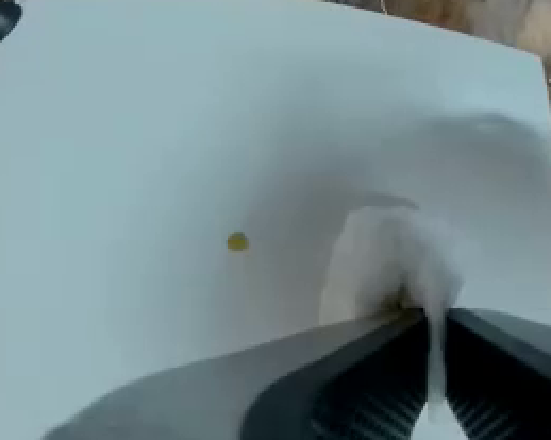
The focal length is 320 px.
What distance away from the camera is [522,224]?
0.118 meters

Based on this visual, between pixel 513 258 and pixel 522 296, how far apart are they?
0.69 inches

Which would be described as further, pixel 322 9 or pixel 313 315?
pixel 322 9

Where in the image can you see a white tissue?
(375, 256)

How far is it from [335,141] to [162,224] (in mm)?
87

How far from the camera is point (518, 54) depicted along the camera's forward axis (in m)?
0.163

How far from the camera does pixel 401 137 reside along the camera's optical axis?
15.0 cm

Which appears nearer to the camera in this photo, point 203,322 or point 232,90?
point 203,322

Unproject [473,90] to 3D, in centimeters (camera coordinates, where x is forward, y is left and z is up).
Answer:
(15.5, -11.3, 7.7)

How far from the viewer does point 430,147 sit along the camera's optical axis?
5.67 inches

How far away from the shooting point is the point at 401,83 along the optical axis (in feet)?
0.544

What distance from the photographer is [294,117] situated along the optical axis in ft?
0.545

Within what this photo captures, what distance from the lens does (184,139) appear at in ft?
0.565

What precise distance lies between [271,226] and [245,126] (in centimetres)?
5.8

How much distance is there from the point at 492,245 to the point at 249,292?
10.2 cm

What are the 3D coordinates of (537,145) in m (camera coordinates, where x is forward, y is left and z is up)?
(0.131, -0.139, 0.037)

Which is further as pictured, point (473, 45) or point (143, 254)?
point (473, 45)

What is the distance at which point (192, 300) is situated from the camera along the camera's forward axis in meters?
0.137
